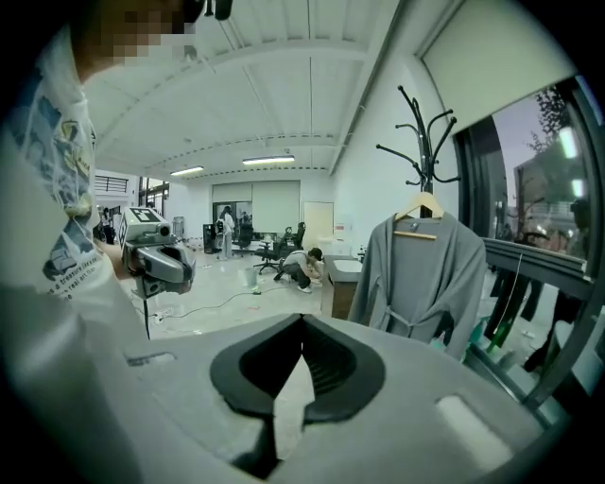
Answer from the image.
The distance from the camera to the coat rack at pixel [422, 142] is 39 cm.
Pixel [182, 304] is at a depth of 154 cm.
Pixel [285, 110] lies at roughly 173 cm from the camera.
